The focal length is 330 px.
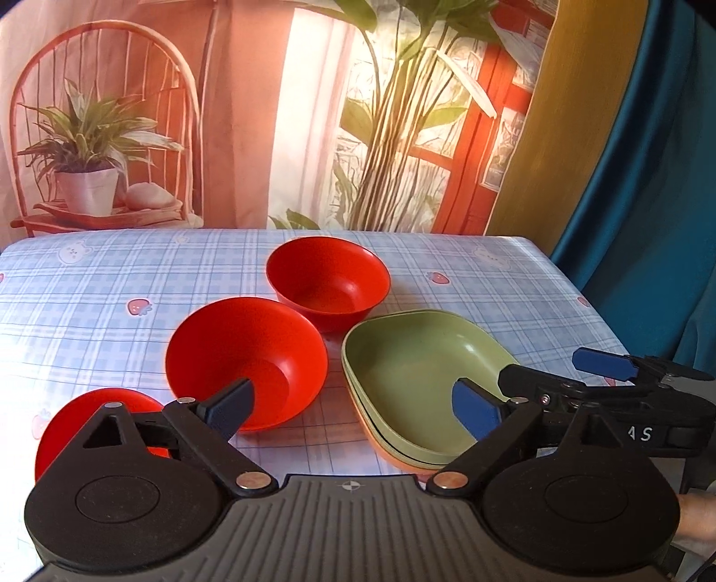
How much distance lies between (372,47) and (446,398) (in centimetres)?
41.5

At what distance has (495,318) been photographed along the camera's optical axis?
37.6 centimetres

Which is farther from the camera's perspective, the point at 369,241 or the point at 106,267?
the point at 369,241

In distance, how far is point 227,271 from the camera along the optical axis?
343mm

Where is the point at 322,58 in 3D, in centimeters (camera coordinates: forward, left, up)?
(35.2, 3.8, 30.4)

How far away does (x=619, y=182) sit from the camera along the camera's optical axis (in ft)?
1.51

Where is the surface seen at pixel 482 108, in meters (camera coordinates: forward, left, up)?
(0.405, -0.188, 0.272)

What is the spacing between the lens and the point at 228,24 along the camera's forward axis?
29.7cm

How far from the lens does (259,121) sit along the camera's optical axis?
15.85 inches

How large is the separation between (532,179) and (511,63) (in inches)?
8.51

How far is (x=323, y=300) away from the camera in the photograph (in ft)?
1.10

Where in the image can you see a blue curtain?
(649, 202)

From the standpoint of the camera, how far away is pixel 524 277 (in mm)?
458

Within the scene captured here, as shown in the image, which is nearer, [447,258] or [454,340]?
[454,340]

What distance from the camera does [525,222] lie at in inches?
22.63

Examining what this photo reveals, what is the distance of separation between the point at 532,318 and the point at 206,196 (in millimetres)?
499

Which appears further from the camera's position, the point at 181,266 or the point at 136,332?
the point at 181,266

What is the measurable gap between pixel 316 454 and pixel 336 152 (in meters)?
0.39
